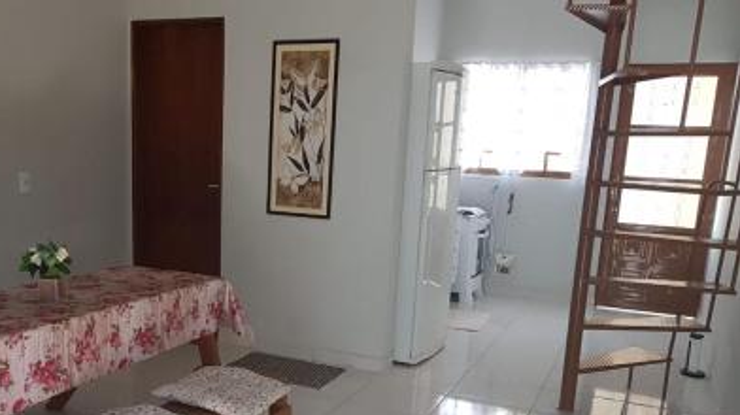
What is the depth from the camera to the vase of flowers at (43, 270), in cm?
276.2
